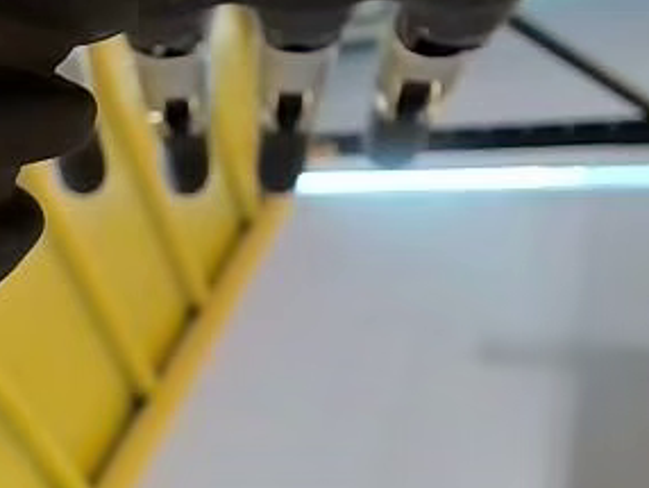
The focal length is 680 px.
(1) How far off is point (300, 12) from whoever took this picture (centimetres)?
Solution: Around 10.4 centimetres.
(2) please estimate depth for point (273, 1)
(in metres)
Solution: That's 0.097 metres.
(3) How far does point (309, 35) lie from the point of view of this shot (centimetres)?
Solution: I'd say 12.1 centimetres.
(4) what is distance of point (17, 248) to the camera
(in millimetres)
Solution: Maybe 64 millimetres.
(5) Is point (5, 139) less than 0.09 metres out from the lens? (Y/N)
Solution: Y
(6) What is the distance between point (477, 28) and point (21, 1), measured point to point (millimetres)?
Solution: 71 millimetres
